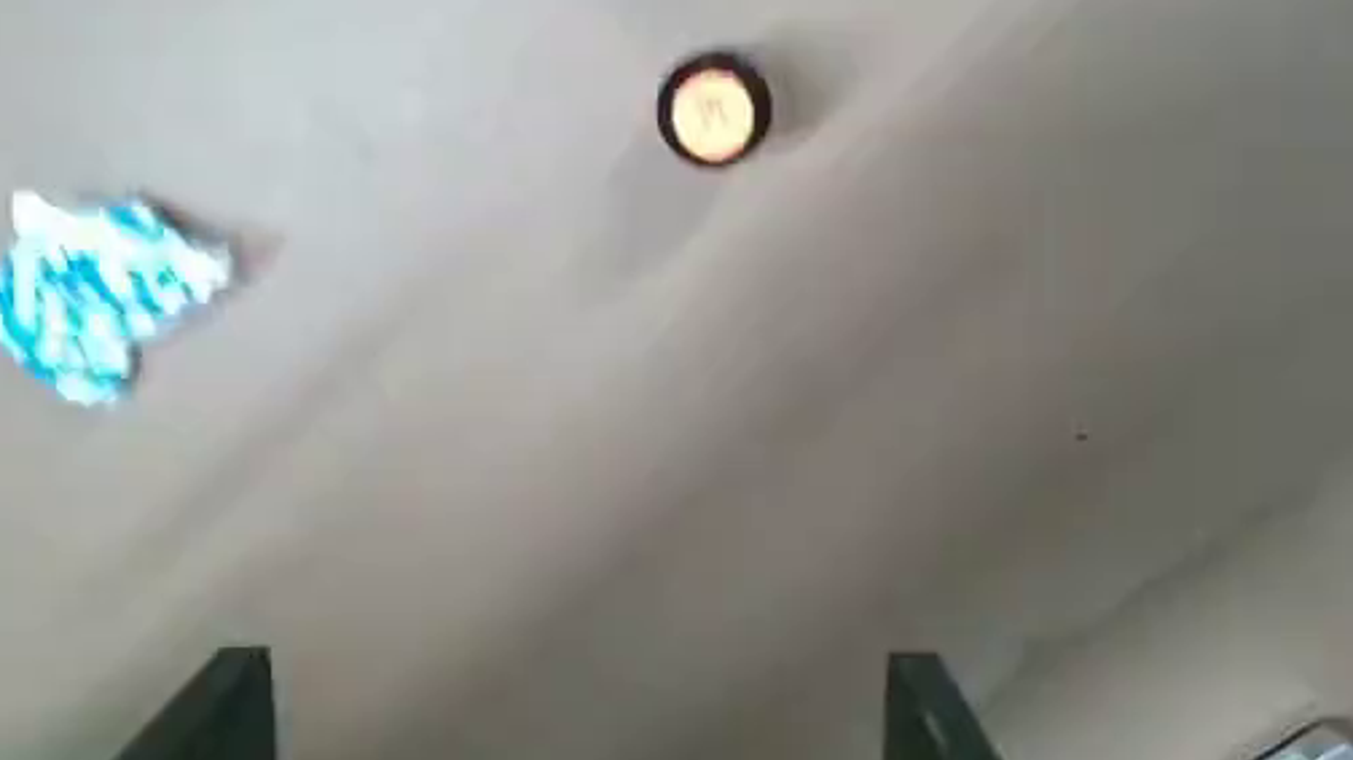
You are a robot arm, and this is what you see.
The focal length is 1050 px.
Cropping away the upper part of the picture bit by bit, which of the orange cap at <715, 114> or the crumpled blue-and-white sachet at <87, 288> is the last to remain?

The crumpled blue-and-white sachet.

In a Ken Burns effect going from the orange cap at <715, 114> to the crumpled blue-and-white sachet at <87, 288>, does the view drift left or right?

Left.

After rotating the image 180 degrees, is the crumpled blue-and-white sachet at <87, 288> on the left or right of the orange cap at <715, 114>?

Right.

